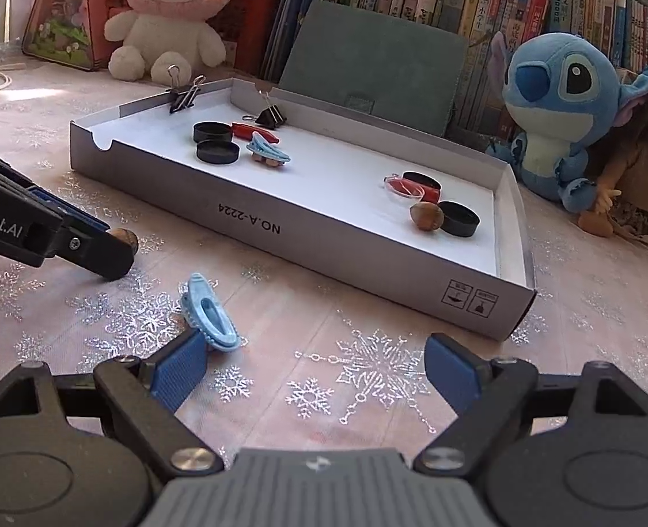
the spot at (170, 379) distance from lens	10.1 cm
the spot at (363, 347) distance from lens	19.1 cm
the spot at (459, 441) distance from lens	6.3 cm
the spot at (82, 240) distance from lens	14.7 cm
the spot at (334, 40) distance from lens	49.2 cm
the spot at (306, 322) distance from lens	19.6 cm
